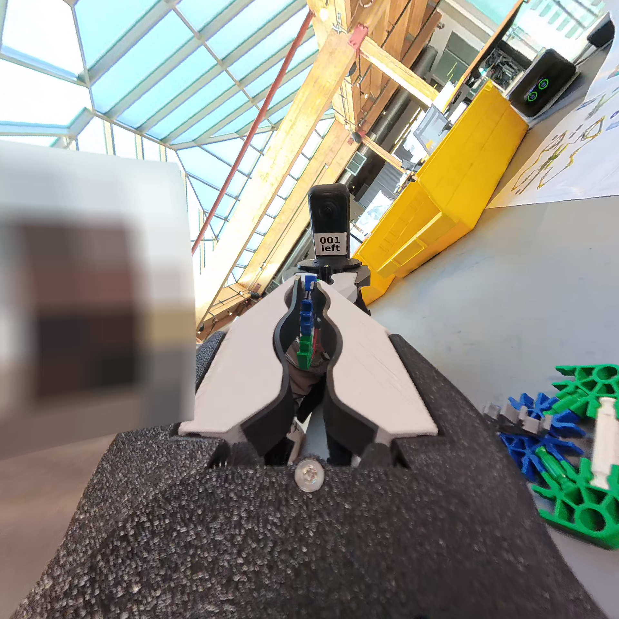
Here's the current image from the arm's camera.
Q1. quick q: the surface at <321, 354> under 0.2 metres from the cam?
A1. no

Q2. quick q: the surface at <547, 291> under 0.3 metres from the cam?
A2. yes

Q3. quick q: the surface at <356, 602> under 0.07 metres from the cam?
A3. yes

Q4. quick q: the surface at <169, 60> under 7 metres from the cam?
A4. yes

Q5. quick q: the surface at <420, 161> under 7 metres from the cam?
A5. yes

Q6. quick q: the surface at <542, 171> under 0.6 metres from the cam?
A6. yes

